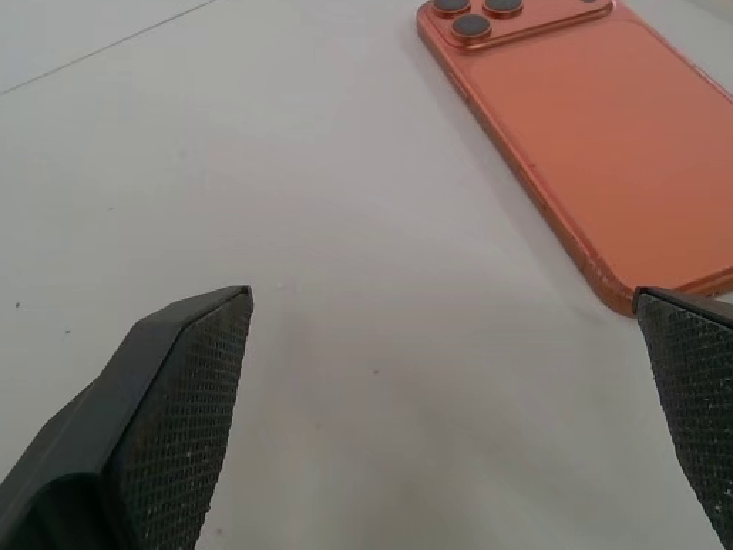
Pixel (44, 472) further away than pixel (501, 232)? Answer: No
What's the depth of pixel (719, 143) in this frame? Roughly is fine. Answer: Roughly 15cm
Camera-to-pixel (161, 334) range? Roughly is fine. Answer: Roughly 7cm
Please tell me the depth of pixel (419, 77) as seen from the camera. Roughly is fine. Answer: Roughly 20cm
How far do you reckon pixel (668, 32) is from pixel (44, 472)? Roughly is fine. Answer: Roughly 23cm
